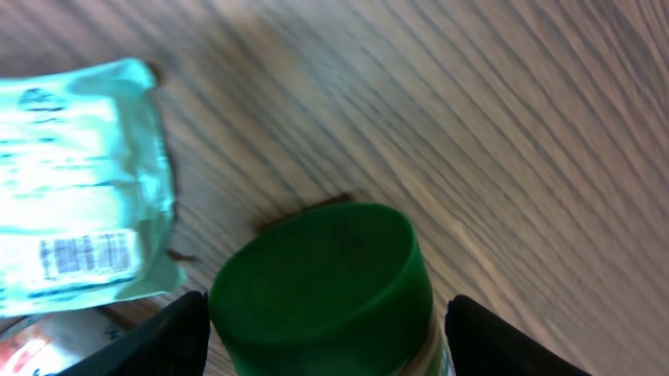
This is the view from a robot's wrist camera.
[request] Would you say the teal packet is left or right of the gripper? Tell me briefly.
[reply] Left, no doubt.
[request] Along the approach direction, how far must the gripper still advance to reach the teal packet? A rough figure will do. Tell me briefly.
[reply] 2 centimeters or so.
[request] Is the teal packet higher or lower than the gripper's aim point in the wrist camera, and by what distance? A rough figure will do. Tell me briefly.
[reply] Target offset 3 centimeters up.
